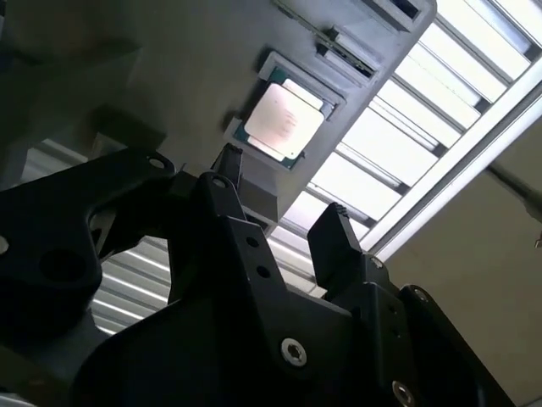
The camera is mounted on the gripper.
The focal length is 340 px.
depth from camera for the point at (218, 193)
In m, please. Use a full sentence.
The image puts the point at (218, 193) at a depth of 0.101 m.
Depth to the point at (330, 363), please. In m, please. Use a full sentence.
The z-distance from the camera to the point at (330, 363) is 0.071 m.
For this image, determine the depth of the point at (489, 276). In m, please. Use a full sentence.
In this image, the depth of the point at (489, 276) is roughly 1.241 m.
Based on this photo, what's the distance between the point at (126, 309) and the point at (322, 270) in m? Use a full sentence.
The straight-line distance between the point at (126, 309) and the point at (322, 270) is 0.277 m.
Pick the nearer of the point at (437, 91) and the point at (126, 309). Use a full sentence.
Of the point at (437, 91) and the point at (126, 309), the lower depth value goes to the point at (437, 91).
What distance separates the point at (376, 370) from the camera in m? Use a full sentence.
The point at (376, 370) lies at roughly 0.069 m from the camera.
